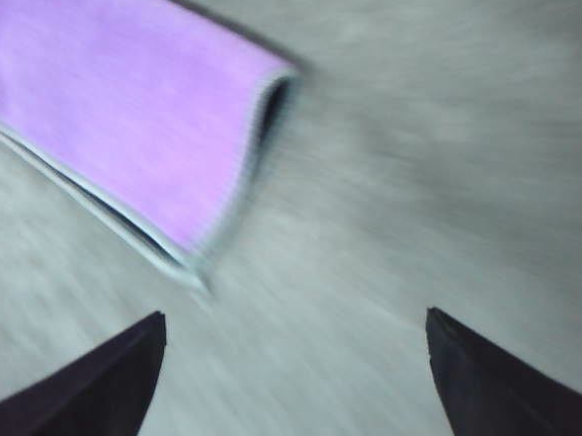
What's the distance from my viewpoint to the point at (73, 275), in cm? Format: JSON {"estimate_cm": 27.8}
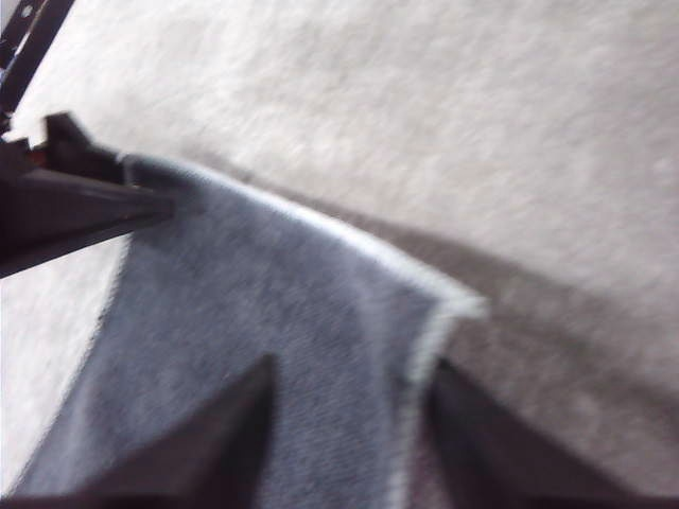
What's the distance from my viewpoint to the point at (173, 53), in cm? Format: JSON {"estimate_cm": 34.8}
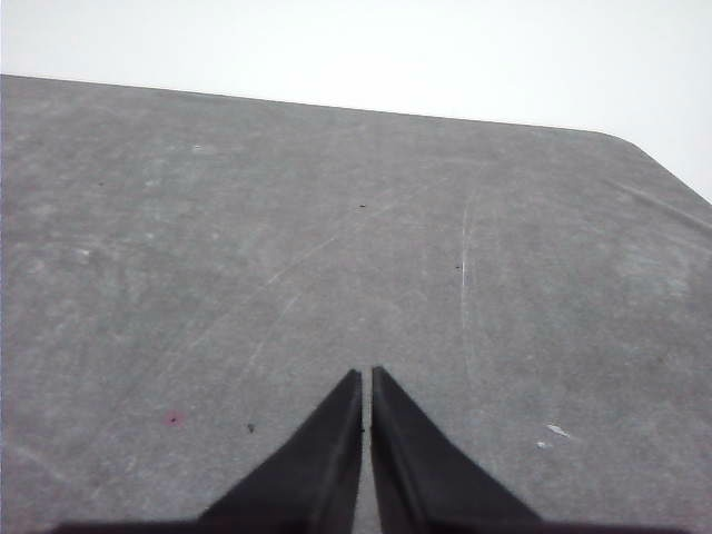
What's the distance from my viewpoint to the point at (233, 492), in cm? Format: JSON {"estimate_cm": 7.3}
